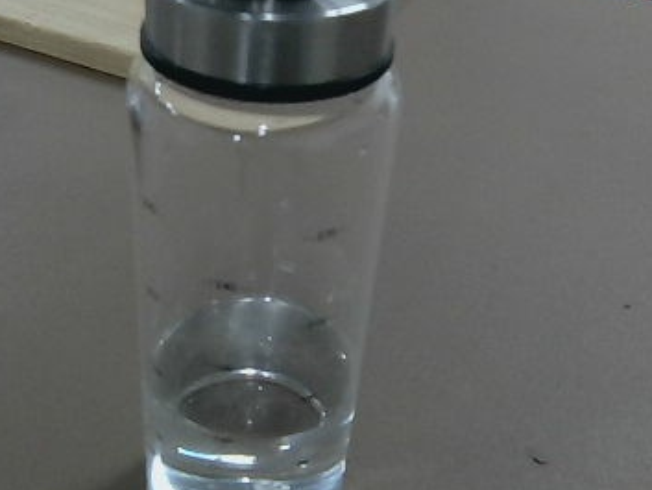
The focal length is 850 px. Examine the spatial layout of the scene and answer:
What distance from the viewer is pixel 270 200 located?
172 mm

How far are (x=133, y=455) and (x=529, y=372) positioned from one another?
14.6cm

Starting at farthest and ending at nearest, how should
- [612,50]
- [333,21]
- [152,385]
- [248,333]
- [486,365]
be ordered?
[612,50], [486,365], [152,385], [248,333], [333,21]

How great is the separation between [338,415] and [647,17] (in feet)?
1.544

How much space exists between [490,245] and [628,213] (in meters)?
0.075

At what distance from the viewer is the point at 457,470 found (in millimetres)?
281

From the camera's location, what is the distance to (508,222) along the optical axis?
0.392 m

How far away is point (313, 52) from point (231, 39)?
0.015m

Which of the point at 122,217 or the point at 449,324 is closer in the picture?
the point at 449,324

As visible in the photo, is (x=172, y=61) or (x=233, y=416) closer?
(x=172, y=61)

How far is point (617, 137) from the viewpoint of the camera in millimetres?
460

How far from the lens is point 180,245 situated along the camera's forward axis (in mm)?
180

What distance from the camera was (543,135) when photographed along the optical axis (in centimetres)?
45.6

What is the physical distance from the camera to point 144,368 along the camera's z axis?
0.708 feet

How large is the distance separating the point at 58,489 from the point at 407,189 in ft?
0.707

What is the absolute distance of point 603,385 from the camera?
0.317 meters

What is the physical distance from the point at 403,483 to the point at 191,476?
0.082 metres

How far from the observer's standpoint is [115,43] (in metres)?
0.470

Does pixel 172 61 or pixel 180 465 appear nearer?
pixel 172 61

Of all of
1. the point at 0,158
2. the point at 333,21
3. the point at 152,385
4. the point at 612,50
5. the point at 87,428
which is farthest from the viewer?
the point at 612,50

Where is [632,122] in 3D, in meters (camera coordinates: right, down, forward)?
(0.166, -0.066, 0.474)

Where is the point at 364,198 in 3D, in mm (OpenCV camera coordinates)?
(8, -10, 183)

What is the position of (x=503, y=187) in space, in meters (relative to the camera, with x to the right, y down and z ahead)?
(0.085, -0.027, 0.415)
